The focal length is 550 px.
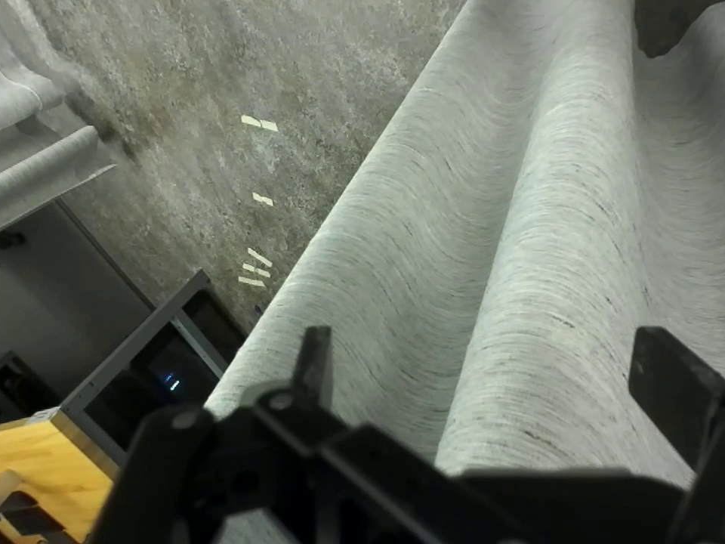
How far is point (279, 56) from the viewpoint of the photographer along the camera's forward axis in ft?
5.231

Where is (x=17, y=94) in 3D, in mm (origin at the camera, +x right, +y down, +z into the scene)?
(-1172, -603, 1912)

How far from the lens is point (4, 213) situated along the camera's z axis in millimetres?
1931

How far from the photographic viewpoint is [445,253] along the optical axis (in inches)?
19.41

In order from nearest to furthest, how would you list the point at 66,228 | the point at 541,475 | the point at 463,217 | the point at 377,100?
the point at 541,475 < the point at 463,217 < the point at 377,100 < the point at 66,228

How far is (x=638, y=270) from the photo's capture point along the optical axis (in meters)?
0.413

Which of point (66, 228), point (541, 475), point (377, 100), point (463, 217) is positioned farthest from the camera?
point (66, 228)

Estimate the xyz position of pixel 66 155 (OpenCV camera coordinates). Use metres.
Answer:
(-1.053, -0.415, 1.994)

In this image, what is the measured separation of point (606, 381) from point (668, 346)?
153mm

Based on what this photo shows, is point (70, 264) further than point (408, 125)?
Yes

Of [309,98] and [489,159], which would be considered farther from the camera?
[309,98]

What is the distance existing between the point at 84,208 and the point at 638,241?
2.350 meters

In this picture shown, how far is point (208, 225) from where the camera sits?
2097 mm

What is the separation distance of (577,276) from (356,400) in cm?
15.1

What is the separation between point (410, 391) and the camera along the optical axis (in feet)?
1.257

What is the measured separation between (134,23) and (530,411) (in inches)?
73.44

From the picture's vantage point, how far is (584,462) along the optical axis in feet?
0.777

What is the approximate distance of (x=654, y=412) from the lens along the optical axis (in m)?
0.144

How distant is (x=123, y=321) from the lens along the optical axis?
2683 mm

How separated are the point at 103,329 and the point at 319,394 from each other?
2960mm

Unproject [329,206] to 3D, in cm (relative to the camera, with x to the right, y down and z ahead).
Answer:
(-10.7, -21.4, 181.8)

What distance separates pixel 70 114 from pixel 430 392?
6.898ft

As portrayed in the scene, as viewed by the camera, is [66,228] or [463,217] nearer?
[463,217]
